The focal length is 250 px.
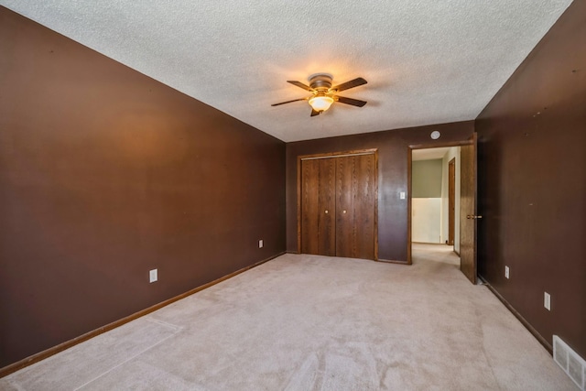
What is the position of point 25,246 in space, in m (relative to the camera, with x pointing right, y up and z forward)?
(-1.79, -0.34, 1.70)

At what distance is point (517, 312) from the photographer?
228 centimetres

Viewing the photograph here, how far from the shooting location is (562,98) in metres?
1.70

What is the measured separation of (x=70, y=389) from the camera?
1464 millimetres

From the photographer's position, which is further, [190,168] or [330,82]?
[190,168]

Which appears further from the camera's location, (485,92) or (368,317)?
(485,92)

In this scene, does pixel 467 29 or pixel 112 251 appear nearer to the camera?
pixel 467 29

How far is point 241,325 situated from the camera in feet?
7.21

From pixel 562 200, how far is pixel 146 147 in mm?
3364

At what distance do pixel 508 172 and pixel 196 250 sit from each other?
11.4 feet

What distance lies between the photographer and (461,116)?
3.73 meters

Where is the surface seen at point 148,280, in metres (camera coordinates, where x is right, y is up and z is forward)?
(-1.41, -0.83, 2.49)

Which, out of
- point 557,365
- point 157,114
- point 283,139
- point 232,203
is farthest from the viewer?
point 283,139

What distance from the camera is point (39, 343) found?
5.75ft

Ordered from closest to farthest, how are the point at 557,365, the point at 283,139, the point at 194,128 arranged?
the point at 557,365
the point at 194,128
the point at 283,139

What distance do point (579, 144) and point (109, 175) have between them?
11.0ft

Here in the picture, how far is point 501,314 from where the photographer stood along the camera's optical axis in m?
2.37

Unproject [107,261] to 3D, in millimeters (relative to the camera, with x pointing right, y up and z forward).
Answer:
(-1576, -560, 2156)

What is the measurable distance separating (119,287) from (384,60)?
305 centimetres

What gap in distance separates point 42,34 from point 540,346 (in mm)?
4229

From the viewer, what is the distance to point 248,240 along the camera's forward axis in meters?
4.00

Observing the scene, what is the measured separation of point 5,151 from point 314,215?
4.13m

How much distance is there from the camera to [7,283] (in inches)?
63.7
